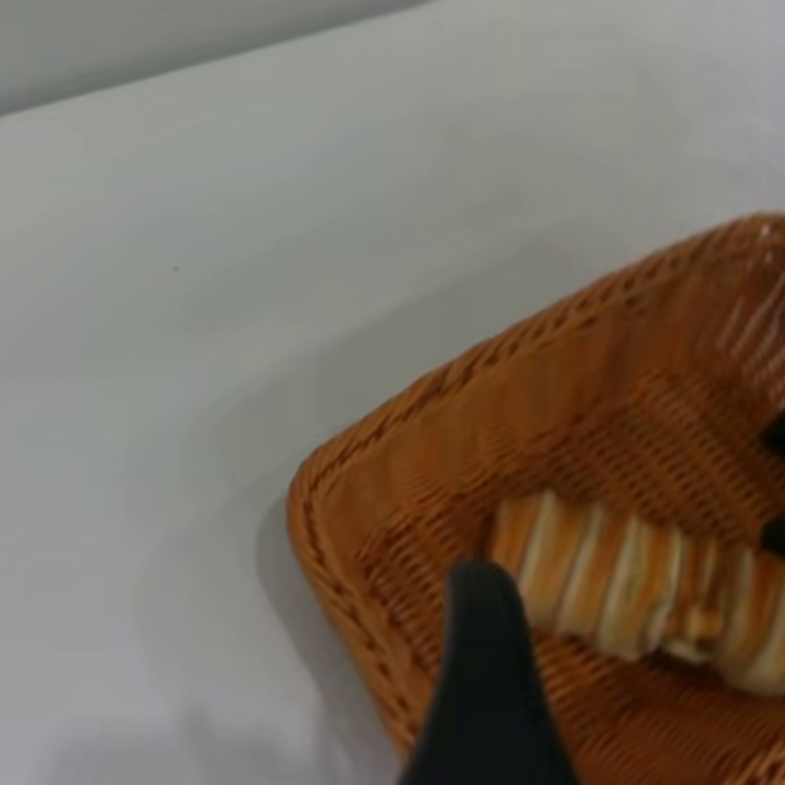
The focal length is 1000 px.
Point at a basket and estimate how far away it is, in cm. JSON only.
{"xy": [360, 538], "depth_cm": 47.2}
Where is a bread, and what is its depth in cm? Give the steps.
Pixel: (636, 573)
Edge pixels: (643, 656), (680, 529)
Apparent size = sqrt((680 - 643)^2 + (656 - 529)^2) = 132 px
Physical size ≈ 5.9 cm
Depth = focal length * physical size / apparent size = 1000 * 5.9 / 132 = 44.7 cm
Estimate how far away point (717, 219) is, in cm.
59.9
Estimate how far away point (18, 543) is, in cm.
47.9
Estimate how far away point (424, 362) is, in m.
0.540
